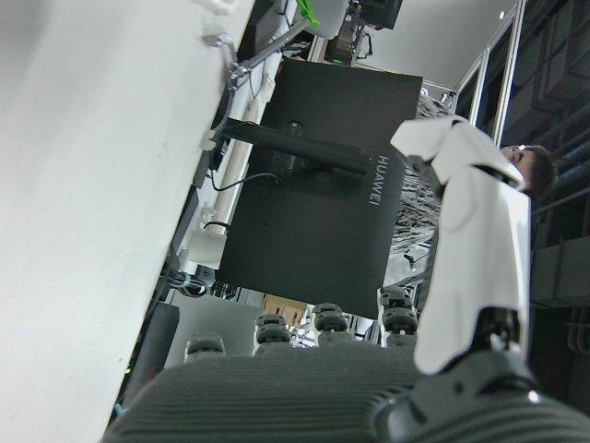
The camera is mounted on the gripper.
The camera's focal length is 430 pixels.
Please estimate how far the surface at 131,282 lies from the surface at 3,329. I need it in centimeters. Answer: 20.4 centimeters
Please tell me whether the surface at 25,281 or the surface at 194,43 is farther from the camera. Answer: the surface at 194,43
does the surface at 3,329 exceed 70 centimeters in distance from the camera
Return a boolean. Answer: false
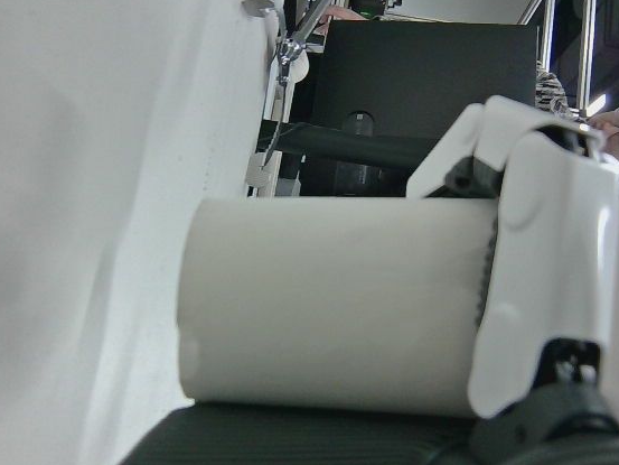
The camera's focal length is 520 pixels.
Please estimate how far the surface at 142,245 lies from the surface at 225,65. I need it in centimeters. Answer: 15.4 centimeters
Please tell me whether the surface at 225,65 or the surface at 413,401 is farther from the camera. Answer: the surface at 225,65
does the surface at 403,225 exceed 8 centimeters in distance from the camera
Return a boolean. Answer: true
